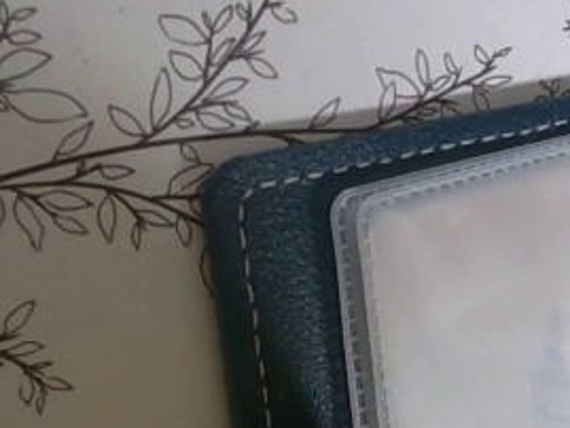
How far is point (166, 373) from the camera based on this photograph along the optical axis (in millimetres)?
89

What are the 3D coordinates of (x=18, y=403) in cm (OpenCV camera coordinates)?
(-2.6, 1.9, 8.2)

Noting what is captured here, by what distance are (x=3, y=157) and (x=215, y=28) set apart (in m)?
0.025

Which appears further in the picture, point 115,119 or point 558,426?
point 558,426

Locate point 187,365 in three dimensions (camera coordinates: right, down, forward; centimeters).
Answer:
(-1.0, 1.6, 9.0)

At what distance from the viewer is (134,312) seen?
8.6 centimetres

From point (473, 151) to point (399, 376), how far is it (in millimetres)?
28

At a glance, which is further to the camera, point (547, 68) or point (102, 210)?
point (547, 68)

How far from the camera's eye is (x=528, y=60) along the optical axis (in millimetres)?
105

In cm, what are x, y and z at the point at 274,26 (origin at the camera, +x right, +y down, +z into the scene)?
(-0.1, -2.0, 8.9)

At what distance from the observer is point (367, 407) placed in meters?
0.096

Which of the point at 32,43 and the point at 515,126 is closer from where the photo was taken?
the point at 32,43

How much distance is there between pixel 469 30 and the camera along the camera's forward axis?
100 millimetres

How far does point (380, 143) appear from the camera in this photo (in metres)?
0.094

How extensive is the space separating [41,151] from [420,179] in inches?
1.67

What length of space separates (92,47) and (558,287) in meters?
0.065

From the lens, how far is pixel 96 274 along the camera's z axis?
8.4cm

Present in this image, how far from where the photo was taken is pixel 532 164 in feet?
0.337

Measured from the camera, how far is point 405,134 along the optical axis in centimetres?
9.5

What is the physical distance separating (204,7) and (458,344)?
0.164ft

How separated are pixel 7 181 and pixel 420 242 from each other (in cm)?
4.6
